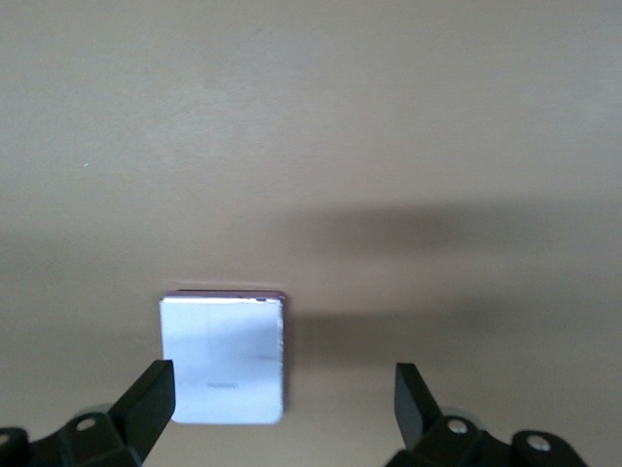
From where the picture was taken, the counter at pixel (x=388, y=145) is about 22.2 cm away.
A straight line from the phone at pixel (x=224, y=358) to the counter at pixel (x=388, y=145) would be 16.7 cm long.
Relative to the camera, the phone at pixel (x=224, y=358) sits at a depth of 23.9 cm.
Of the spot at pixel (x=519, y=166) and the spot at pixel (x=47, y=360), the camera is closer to the spot at pixel (x=519, y=166).
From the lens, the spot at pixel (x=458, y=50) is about 21.1 cm away.
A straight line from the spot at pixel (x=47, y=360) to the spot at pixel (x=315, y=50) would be 27.0 cm long.
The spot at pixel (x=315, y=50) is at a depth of 21.4 cm.
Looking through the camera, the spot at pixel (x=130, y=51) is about 21.9 cm away.
